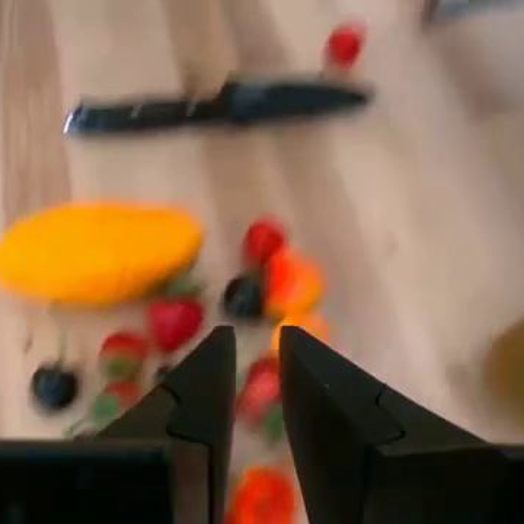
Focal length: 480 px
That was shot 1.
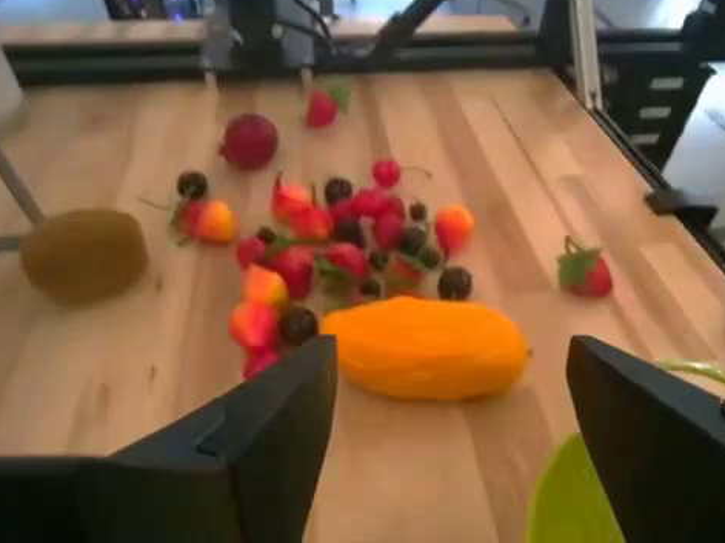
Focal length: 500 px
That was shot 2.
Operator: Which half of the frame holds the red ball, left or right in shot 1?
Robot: right
